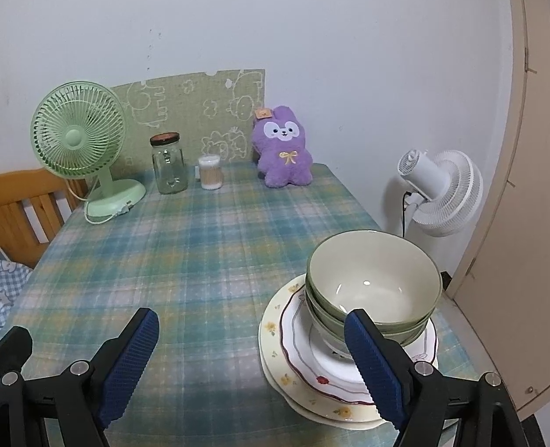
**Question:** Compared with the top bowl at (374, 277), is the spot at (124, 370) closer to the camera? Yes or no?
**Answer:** Yes.

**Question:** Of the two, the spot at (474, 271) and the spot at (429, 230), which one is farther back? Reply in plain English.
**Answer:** The spot at (474, 271) is deeper.

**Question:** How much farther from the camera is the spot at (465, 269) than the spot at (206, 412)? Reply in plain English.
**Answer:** My estimate is 923 millimeters.

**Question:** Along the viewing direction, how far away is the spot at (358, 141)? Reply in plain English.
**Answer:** That's 799 millimeters.

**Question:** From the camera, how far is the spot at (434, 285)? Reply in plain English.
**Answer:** 209 millimeters, roughly.

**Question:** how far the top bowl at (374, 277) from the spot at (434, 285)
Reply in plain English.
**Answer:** Approximately 72 millimeters.

